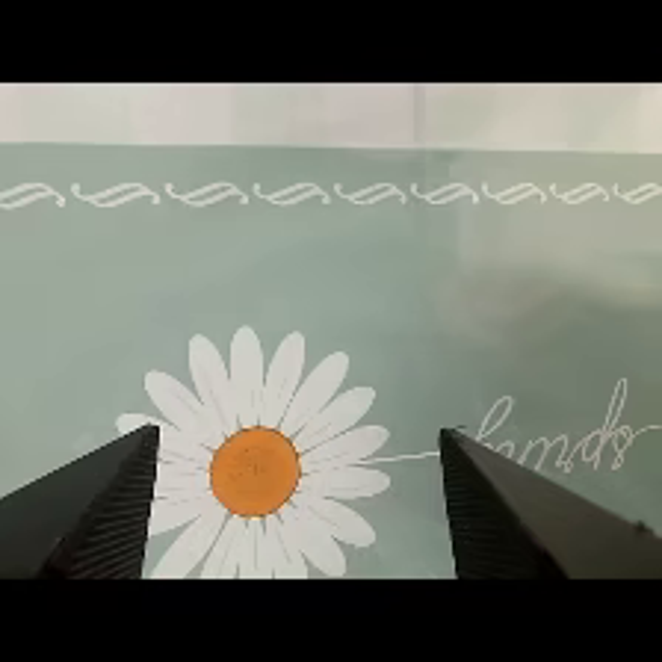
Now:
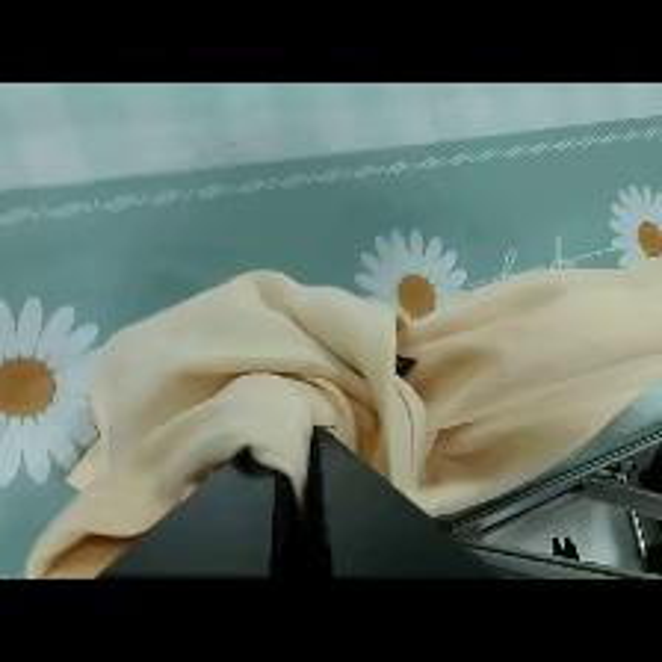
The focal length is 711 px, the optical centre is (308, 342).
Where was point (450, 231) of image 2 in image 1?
out of view
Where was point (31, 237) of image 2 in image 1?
[308, 241]
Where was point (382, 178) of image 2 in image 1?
out of view
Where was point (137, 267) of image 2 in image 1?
[444, 308]
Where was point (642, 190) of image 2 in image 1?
out of view
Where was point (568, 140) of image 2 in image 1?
out of view
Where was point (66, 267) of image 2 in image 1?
[348, 294]
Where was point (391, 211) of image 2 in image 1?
out of view
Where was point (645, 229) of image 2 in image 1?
out of view
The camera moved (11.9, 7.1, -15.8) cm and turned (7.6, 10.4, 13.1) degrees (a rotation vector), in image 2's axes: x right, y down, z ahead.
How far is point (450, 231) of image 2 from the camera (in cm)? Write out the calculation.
In image 1: out of view, so can't triangulate
Depth by eye ≈ 61.4 cm
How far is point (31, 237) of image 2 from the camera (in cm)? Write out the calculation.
In image 1: (308, 241)
Lens distortion: small
Without the rotation = (308, 241) rotated by (-7.6, -10.4, -13.1) degrees = (167, 352)
Shift in x = 167 - 31 = 136 px
Pixels from centre = 167 - 308 = -141 px
Depth = (focal length * move right - pixels from centre * move ahead) / shift = (711 * 11.9 - (-141) * (-15.8)) / 136 = (8460.9 - 2227.8) / 136 = 6233.1 / 136 = 45.8 cm
